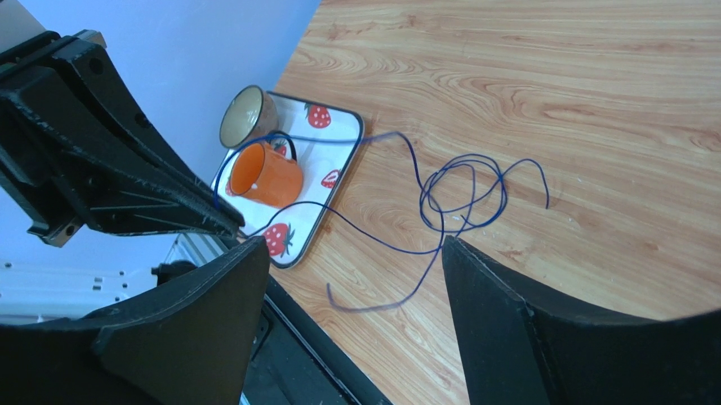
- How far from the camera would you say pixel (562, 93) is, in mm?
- 384 mm
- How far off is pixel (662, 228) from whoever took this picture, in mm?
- 297 mm
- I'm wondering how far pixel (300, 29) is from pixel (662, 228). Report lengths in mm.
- 763 mm
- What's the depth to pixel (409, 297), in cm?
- 42.2 cm
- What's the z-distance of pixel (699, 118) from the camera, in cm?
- 30.5 cm
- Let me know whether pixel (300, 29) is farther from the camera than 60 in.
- no
